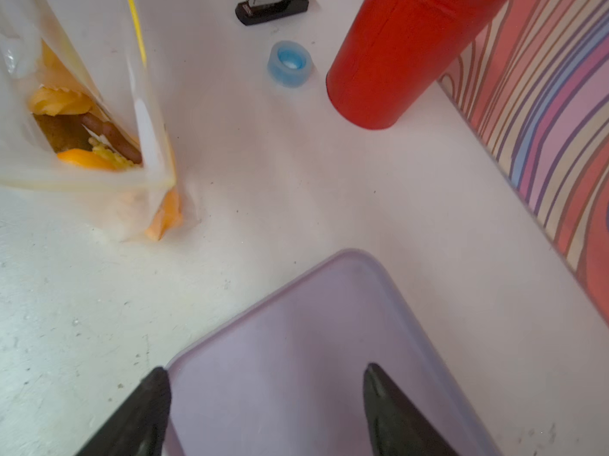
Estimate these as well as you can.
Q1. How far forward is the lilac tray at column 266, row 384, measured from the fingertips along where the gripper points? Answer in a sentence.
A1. Along the gripper's pointing direction, the lilac tray at column 266, row 384 lies ahead of the fingertips by 8.8 centimetres.

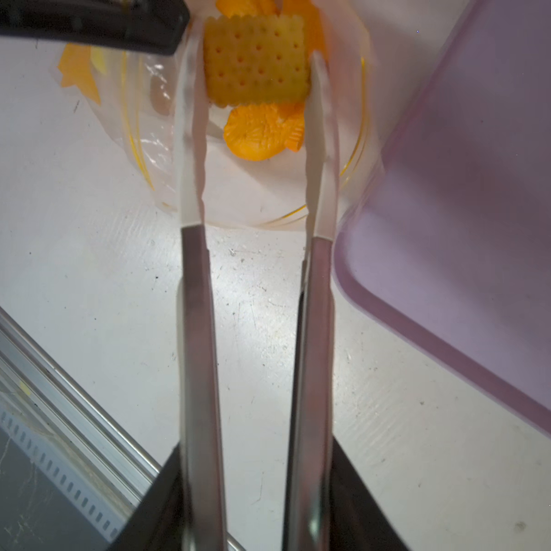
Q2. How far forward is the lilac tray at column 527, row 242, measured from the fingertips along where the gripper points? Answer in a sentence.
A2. Along the gripper's pointing direction, the lilac tray at column 527, row 242 lies ahead of the fingertips by 9.4 centimetres.

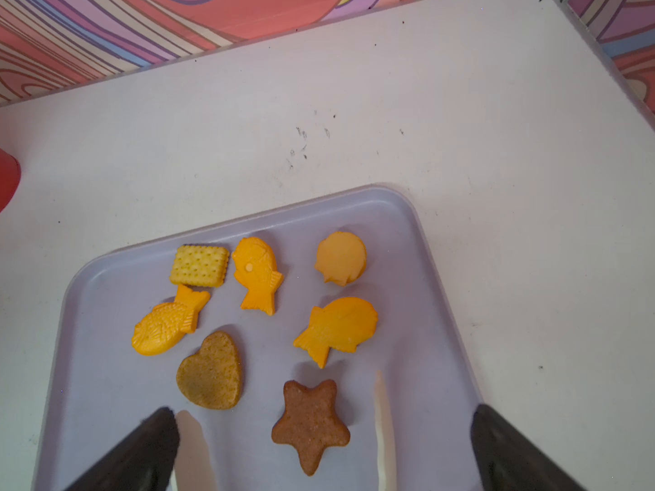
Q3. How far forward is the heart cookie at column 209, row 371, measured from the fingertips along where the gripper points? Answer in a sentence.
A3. Along the gripper's pointing direction, the heart cookie at column 209, row 371 lies ahead of the fingertips by 10.4 centimetres.

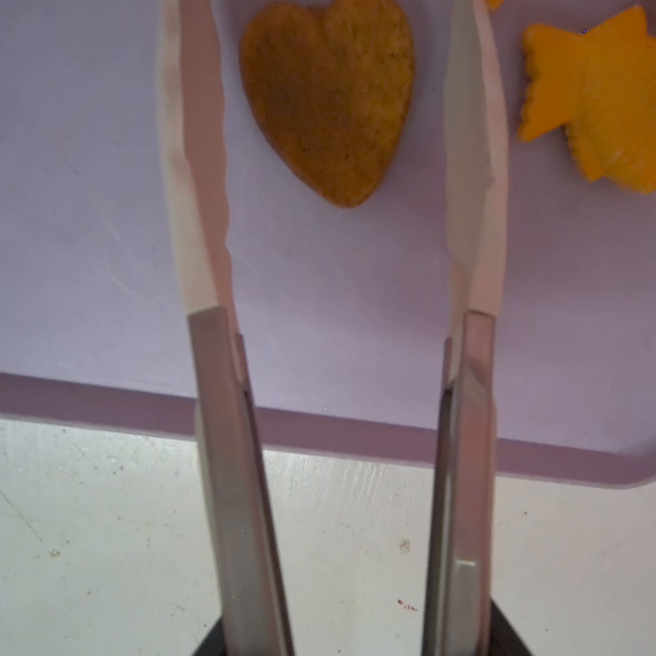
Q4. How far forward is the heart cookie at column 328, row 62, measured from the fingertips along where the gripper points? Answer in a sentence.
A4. Along the gripper's pointing direction, the heart cookie at column 328, row 62 lies ahead of the fingertips by 8.5 centimetres.

